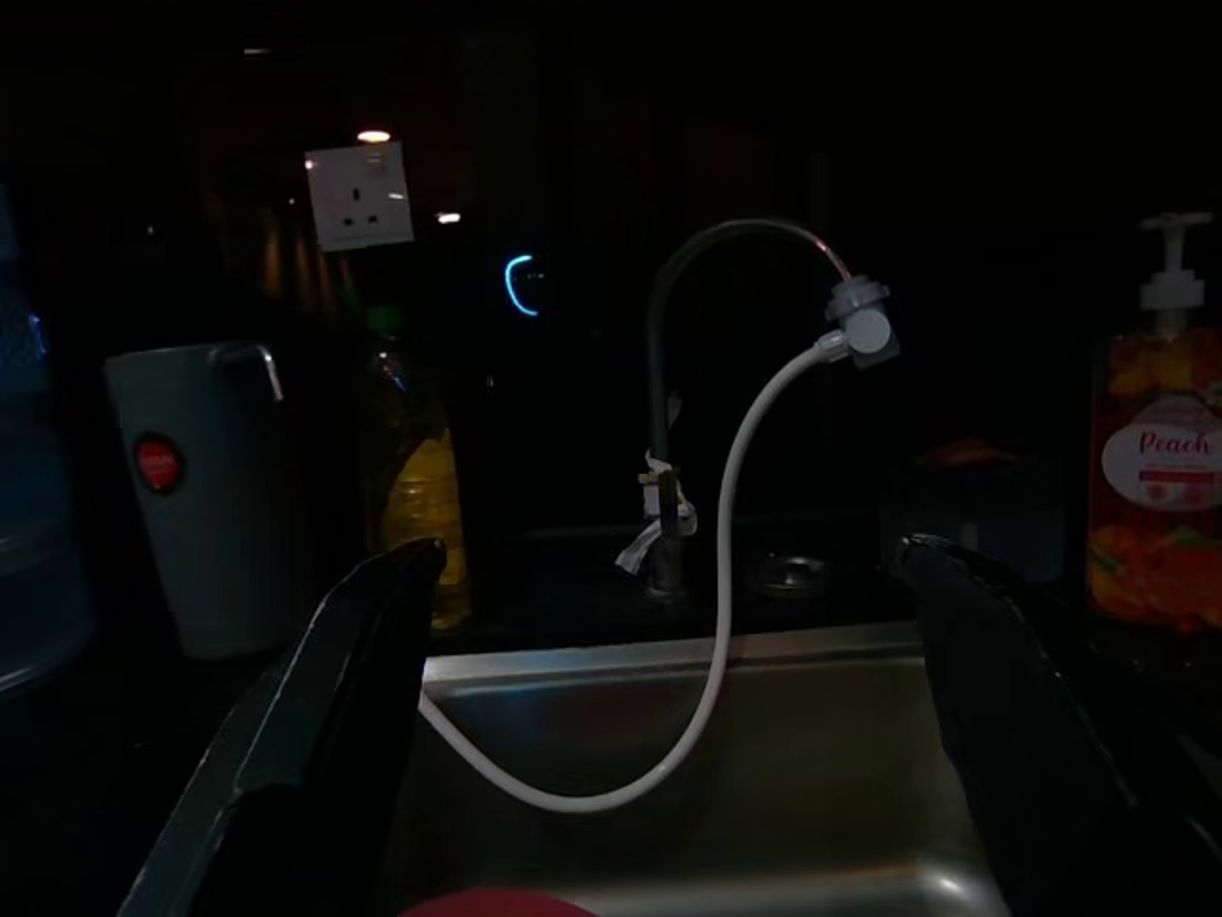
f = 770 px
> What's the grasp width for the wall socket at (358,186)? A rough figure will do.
8 centimetres
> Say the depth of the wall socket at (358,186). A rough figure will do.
63 centimetres
